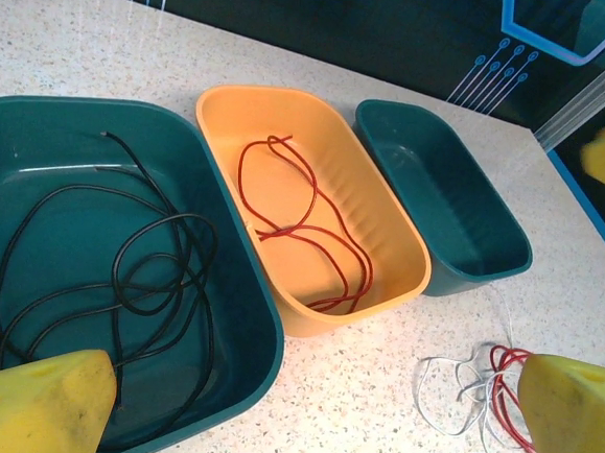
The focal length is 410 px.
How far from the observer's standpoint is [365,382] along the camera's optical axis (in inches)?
13.28

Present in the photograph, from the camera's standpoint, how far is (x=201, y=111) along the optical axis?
13.49 inches

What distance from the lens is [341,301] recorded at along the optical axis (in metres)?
0.338

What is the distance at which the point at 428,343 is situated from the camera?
390mm

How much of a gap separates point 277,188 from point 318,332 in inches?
6.33

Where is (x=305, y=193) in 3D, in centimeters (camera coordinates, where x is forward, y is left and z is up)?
(43.2, -0.4, 3.5)

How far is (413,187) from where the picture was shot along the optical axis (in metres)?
0.525

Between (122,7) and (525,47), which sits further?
(525,47)

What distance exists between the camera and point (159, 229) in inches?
13.16

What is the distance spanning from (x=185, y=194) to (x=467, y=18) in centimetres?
52.7

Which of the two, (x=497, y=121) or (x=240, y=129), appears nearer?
(x=240, y=129)

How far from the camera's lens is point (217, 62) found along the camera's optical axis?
19.89 inches

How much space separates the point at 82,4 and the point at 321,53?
12.59 inches

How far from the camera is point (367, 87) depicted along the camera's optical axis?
63.5 centimetres

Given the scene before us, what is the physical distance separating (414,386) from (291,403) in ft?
0.395

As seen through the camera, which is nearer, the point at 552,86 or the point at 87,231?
the point at 87,231

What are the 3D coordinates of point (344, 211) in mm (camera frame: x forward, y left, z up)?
(435, -45, 16)
